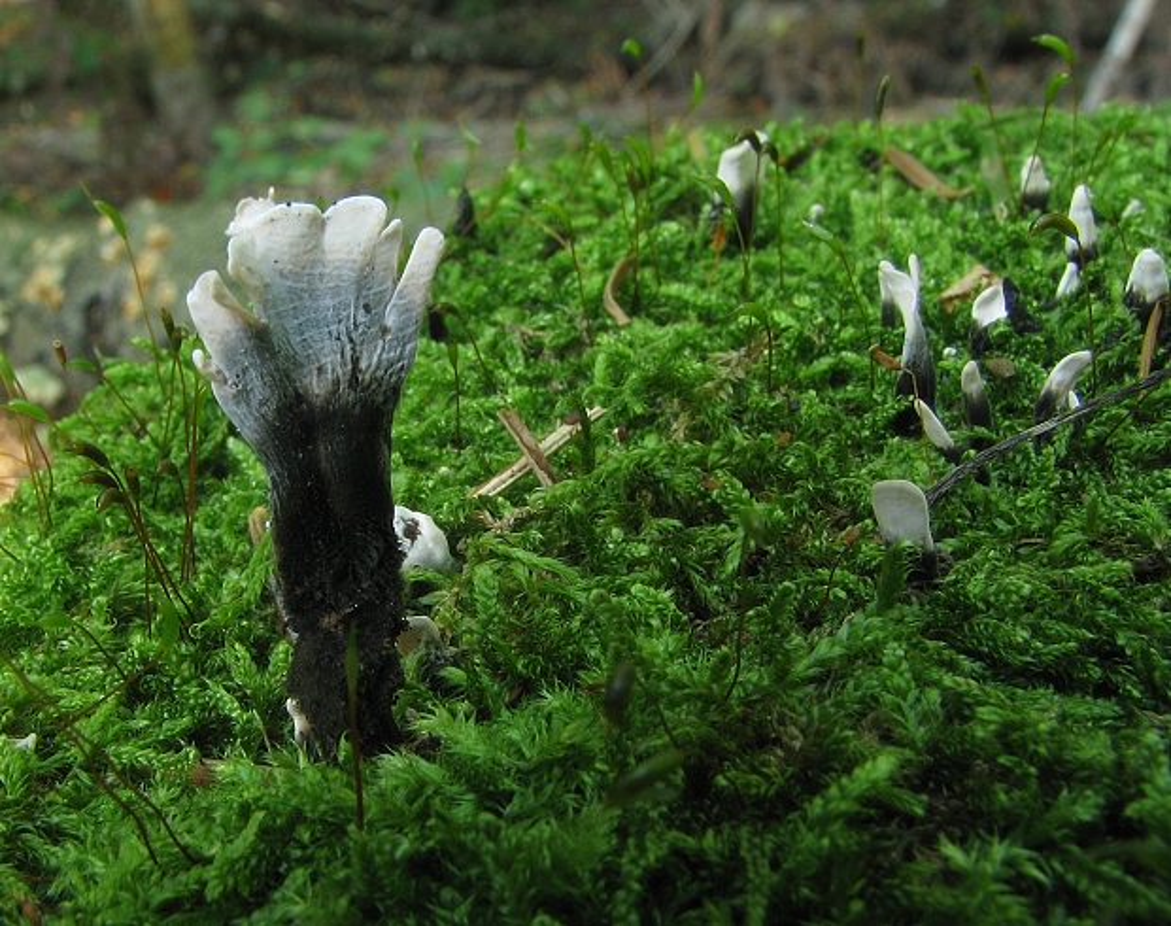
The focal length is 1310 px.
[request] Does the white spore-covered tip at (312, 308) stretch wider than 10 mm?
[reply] yes
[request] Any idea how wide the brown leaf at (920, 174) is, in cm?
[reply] roughly 0.3 cm
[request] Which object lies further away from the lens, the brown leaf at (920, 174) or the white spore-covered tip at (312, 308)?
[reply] the brown leaf
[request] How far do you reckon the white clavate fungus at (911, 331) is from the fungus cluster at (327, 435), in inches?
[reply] roughly 2.3 in
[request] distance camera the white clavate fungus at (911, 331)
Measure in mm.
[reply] roughly 129 mm
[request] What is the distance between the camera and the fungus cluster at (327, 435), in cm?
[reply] roughly 10.6 cm
